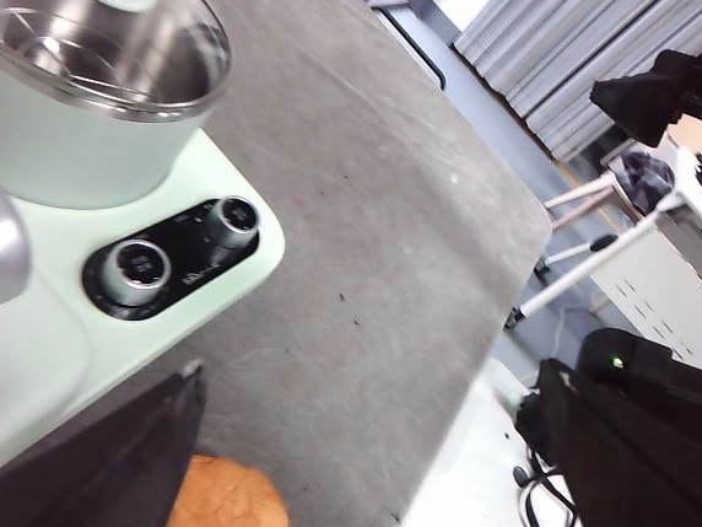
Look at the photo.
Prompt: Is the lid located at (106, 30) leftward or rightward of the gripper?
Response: left

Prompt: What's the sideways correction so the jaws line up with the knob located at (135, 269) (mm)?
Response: left by 133 mm

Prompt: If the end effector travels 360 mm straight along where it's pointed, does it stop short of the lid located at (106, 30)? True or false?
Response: false

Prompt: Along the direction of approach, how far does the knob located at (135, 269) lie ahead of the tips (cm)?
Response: ~18.3 cm

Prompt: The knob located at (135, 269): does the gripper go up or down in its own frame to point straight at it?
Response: down

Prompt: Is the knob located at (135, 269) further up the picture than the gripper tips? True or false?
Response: true

